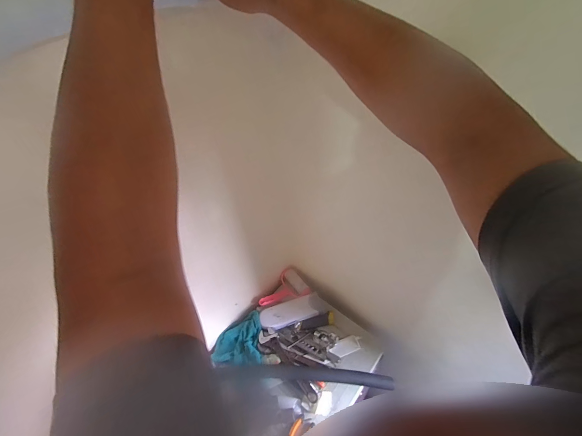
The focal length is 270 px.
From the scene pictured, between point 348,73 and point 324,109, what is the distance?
1.268 feet

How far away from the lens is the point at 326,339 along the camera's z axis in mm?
826

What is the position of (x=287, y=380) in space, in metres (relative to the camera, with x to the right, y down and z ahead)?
(-0.010, 0.439, 0.743)

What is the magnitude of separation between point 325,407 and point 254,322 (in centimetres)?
30.8

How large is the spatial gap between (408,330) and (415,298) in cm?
10.4

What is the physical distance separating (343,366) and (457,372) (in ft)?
0.965

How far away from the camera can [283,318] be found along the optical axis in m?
0.885

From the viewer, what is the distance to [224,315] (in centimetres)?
86.6

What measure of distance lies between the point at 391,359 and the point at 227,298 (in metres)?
0.544

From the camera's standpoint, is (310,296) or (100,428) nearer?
(100,428)

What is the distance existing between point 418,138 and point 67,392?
1.163ft

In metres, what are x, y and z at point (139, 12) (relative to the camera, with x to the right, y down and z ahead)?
(-0.119, -0.162, 0.217)

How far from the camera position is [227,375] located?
0.721 meters

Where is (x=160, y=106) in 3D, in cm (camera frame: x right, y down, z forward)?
(-11.5, -9.8, 24.2)

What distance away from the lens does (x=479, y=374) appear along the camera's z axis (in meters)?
0.678

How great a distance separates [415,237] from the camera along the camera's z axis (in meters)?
0.761

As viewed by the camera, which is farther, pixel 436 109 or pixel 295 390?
pixel 295 390

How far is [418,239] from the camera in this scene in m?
0.756

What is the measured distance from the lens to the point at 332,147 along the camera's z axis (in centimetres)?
73.3

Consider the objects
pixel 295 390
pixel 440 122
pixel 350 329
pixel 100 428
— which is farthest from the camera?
pixel 350 329

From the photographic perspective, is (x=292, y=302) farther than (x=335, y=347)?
Yes

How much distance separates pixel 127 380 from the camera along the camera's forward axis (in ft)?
0.587

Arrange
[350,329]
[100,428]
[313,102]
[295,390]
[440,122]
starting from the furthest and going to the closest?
1. [350,329]
2. [295,390]
3. [313,102]
4. [440,122]
5. [100,428]
